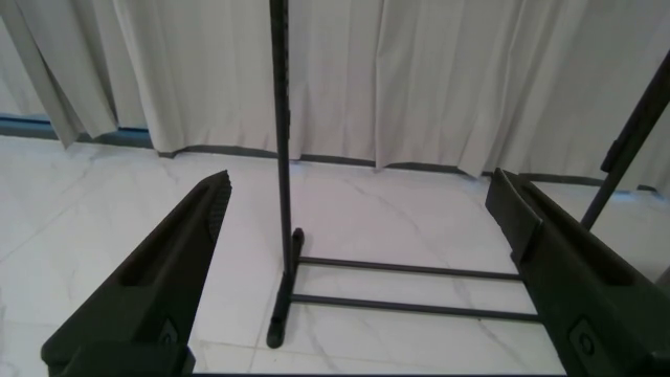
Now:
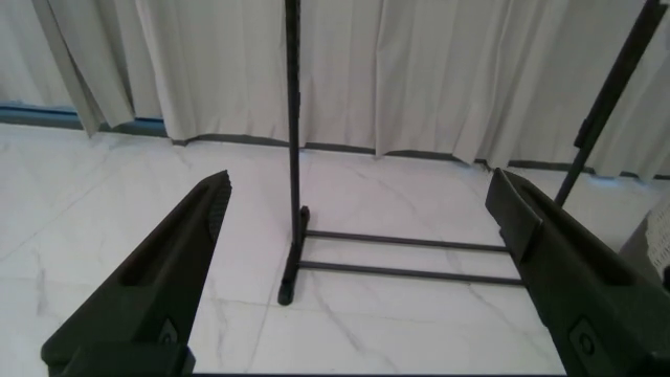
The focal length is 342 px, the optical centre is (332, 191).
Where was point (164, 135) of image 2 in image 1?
[150, 146]
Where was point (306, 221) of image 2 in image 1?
[299, 246]
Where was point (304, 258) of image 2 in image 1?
[296, 290]
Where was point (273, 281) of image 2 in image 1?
[262, 318]
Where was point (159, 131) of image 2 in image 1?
[144, 142]
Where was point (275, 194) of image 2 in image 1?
[267, 212]
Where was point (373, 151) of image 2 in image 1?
[373, 163]
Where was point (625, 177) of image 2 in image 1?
[642, 191]
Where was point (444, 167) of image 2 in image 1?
[448, 180]
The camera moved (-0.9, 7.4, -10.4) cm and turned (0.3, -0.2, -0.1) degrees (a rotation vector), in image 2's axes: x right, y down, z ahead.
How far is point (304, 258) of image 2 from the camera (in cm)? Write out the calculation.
Match in image 1: (296, 290)
Lens distortion: small
Corrected for the turn = (296, 290) rotated by (-0.3, 0.2, 0.1) degrees = (297, 292)
Disparity in y = 292 - 258 = 34 px
Pixels from centre = 292 - 191 = 101 px
Depth = (focal length · move down - pixels from centre · move ahead) / disparity = (342 · 7.4 - 101 · (-10.4)) / 34 = (2530.8 - (-1050.4)) / 34 = 3581.2 / 34 = 105.3 cm
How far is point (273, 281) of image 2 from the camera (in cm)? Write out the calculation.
Match in image 1: (262, 318)
Lens distortion: small
Corrected for the turn = (262, 318) rotated by (-0.3, 0.2, 0.1) degrees = (263, 320)
Disparity in y = 320 - 281 = 39 px
Pixels from centre = 320 - 191 = 129 px
Depth = (focal length · move down - pixels from centre · move ahead) / disparity = (342 · 7.4 - 129 · (-10.4)) / 39 = (2530.8 - (-1341.6)) / 39 = 3872.4 / 39 = 99.3 cm
